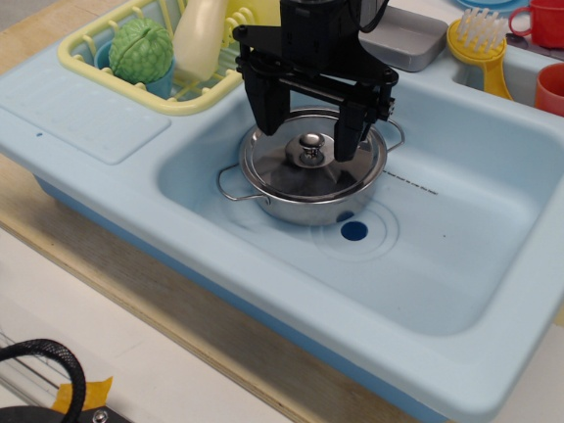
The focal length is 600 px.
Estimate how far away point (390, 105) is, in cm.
33.4
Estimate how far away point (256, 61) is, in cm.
35.3
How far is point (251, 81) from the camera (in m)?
0.35
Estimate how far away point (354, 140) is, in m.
0.35
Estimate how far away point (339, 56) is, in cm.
33.3
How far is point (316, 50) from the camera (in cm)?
31.7
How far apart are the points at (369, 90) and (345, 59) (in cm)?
2.2
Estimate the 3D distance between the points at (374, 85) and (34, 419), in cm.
23.1
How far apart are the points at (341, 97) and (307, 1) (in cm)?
6.9
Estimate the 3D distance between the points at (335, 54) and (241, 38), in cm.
5.8
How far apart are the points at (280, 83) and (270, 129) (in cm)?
3.8
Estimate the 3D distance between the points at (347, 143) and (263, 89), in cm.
5.9
